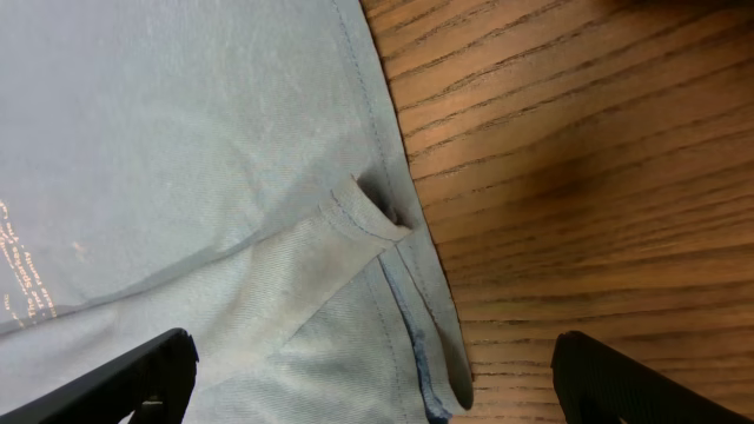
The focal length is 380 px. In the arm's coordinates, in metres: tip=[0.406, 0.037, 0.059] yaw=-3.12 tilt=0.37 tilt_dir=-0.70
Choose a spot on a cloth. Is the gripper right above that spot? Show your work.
Cloth: at (197, 111)
Spot straight below the gripper: (419, 266)
Gap right in the image ~ -0.106 m
Gap up in the image ~ 0.064 m
Image right, in the arm's axes = (cos(yaw), sin(yaw)) = (cos(-3.12), sin(-3.12)) = (-1.000, -0.022)
Image up, in the arm's axes = (-sin(yaw), cos(yaw)) = (0.022, -1.000)
Move = gap right * image right + gap up * image up = -0.106 * (-1.000, -0.022) + 0.064 * (0.022, -1.000) = (0.107, -0.062) m
Goal = tip + move = (0.406, 0.037) + (0.107, -0.062) = (0.513, -0.025) m
Distance to move = sqrt(0.107**2 + (-0.062)**2) = 0.124 m
Lined up (within 0.02 m)? 0.124 >= 0.02, so no
